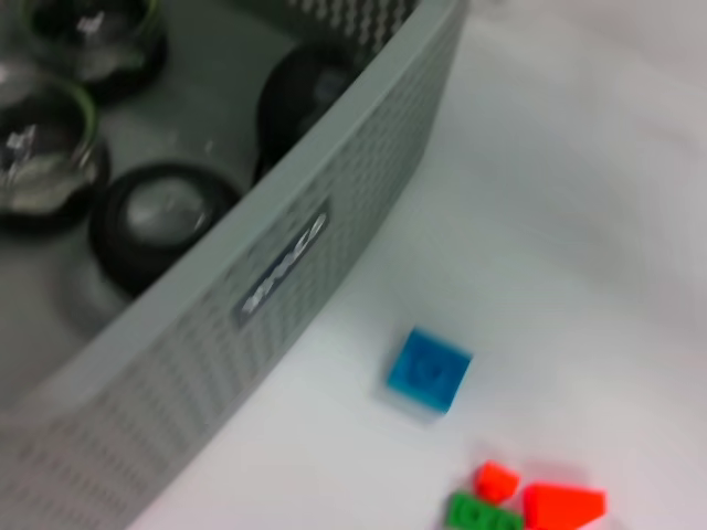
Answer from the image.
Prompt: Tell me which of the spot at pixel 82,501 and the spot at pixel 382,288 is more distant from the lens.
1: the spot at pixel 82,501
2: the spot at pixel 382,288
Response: 2

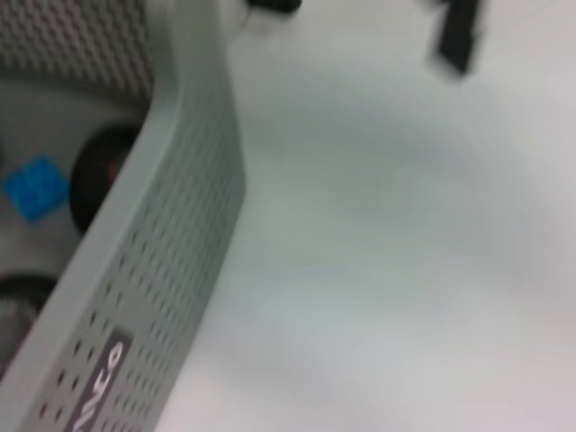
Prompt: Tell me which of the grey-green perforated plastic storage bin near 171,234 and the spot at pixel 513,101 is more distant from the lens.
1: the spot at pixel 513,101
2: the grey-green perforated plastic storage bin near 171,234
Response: 1

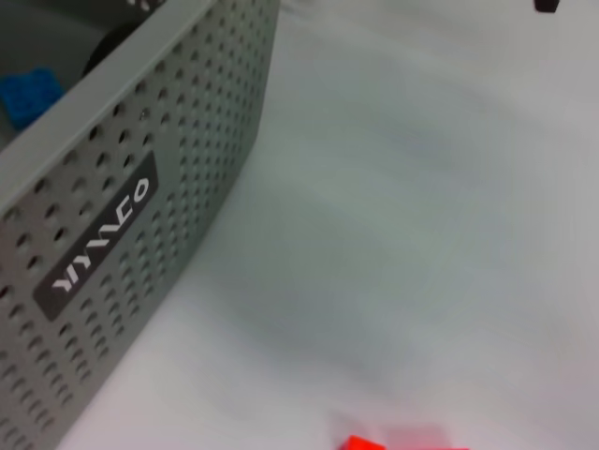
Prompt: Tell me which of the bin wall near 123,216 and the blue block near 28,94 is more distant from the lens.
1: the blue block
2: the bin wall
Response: 1

